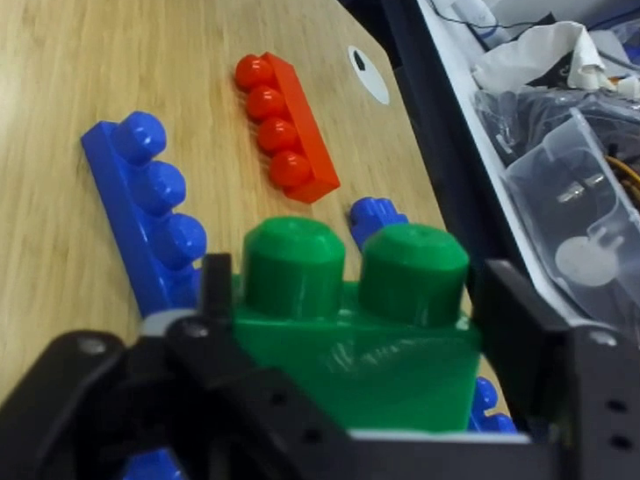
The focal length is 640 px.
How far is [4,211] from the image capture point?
27.9cm

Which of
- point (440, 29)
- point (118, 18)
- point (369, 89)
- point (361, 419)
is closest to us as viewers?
point (361, 419)

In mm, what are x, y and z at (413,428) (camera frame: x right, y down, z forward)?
(24, 49, 173)

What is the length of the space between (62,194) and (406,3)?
112.3 cm

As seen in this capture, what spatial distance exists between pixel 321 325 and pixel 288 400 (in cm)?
6.9

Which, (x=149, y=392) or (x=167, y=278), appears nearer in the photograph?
(x=149, y=392)

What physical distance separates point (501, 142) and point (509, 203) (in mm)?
178

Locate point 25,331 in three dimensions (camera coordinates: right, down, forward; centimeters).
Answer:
(-12.3, 3.9, 26.0)

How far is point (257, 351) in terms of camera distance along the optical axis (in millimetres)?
162

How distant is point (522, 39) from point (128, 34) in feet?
3.478

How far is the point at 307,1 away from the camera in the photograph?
2.614 feet

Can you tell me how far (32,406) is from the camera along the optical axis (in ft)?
0.309

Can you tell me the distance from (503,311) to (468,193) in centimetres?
87.0

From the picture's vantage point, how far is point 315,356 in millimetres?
166

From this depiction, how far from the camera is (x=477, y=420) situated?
0.555 metres

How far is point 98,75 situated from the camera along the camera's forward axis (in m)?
0.383

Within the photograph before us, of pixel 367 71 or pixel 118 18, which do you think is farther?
pixel 367 71

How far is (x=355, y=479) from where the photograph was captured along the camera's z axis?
79mm

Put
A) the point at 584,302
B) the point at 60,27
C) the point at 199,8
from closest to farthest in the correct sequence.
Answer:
the point at 60,27 → the point at 199,8 → the point at 584,302

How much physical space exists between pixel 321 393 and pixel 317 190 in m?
0.356

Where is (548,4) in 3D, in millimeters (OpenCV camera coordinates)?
(601, -628, 1771)

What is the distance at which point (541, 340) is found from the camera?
0.452 feet

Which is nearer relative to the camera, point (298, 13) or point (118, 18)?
point (118, 18)
